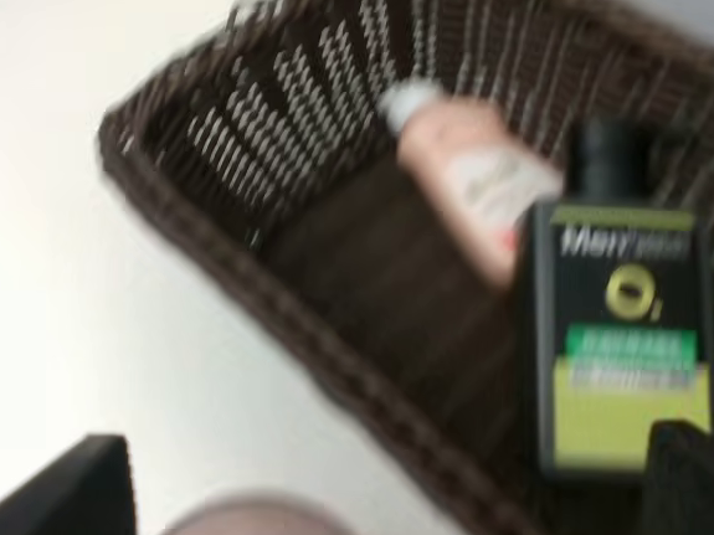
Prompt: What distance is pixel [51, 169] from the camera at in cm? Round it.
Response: About 39cm

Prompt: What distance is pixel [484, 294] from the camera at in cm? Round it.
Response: About 33cm

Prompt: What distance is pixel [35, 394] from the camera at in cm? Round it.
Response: About 33cm

